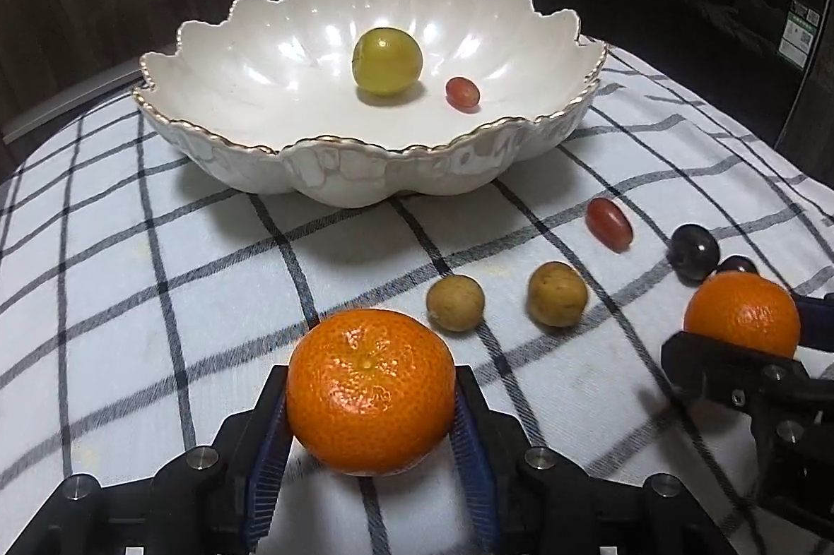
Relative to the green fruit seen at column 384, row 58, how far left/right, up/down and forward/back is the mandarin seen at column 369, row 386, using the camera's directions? 0.9 cm to the left, then 15.5 cm down, then 15.5 cm back
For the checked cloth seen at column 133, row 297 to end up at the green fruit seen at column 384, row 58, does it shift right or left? right
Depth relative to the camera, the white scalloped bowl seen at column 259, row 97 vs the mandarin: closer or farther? farther
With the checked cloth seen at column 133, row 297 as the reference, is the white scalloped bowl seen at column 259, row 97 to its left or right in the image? right
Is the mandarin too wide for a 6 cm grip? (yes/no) no
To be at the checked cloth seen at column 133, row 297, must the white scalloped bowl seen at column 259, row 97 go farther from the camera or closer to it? closer
